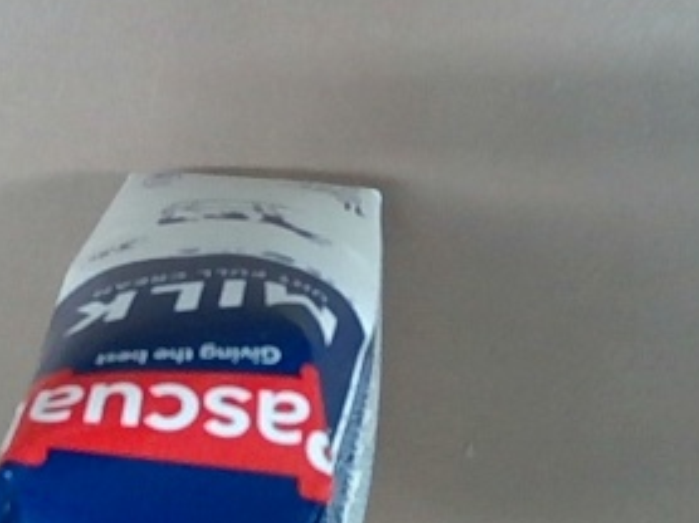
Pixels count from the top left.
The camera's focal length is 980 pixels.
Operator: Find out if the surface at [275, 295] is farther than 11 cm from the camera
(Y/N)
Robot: Y
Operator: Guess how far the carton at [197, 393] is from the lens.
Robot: Approx. 13.9 cm
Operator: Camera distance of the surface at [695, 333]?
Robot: Approx. 36.2 cm
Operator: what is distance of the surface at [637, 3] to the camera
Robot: Approx. 33.1 cm
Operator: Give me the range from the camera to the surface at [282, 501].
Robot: Approx. 12.6 cm
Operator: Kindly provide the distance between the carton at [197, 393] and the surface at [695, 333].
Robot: Approx. 26.4 cm
